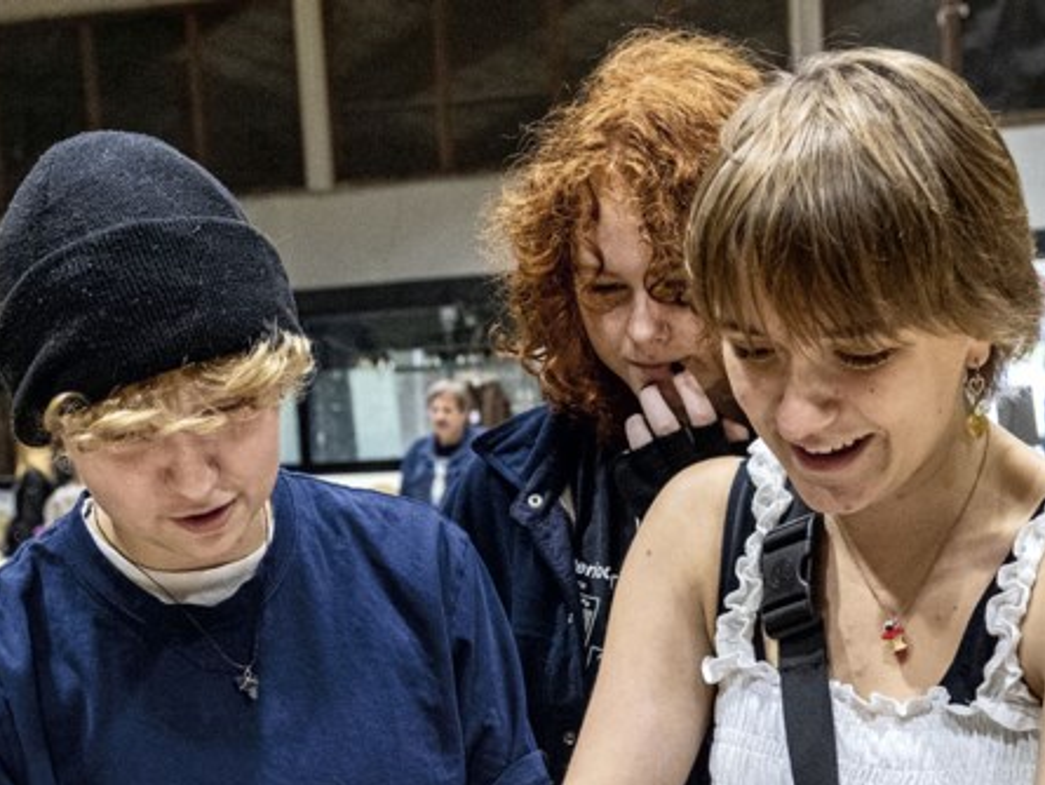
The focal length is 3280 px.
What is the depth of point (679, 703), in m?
1.863
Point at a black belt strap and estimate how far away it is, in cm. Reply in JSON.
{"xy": [816, 696], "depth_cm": 179.1}
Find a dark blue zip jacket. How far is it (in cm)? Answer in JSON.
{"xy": [545, 624], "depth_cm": 230.9}
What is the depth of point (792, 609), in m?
1.806
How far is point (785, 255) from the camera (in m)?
1.637
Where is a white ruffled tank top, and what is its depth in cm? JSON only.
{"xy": [886, 772], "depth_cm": 176.9}
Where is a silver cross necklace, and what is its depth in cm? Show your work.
Position in the image: (219, 652)
Edge pixels: (106, 527), (259, 696)
Apparent span = √((259 − 106)² + (696 − 527)²) = 228 px
True span ≈ 13.3 cm
Depth = focal length × true span ÷ apparent span = 3280 × 13.3 ÷ 228 = 191.3 cm
